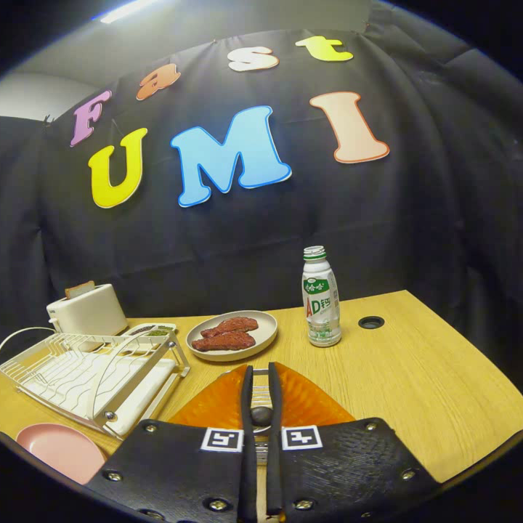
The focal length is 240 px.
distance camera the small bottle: Roughly 37.5 centimetres
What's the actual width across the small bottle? Roughly 5.8 centimetres
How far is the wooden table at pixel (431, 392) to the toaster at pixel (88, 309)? Roughly 75.3 centimetres
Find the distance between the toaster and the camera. Roughly 51.2 centimetres
